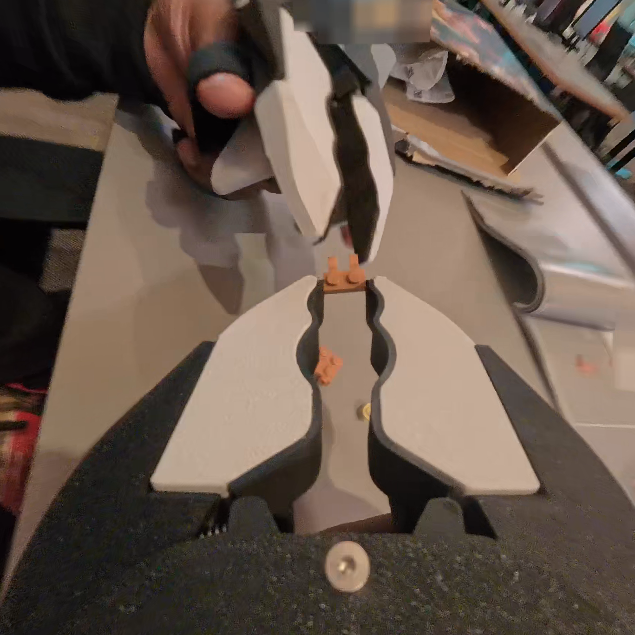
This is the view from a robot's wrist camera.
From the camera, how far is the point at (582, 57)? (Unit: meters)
4.232
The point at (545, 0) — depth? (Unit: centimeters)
255.1
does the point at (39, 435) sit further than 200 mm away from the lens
nope
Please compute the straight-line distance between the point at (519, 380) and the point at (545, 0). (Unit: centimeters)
376.9
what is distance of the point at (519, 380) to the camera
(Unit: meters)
0.082
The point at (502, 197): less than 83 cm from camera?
yep
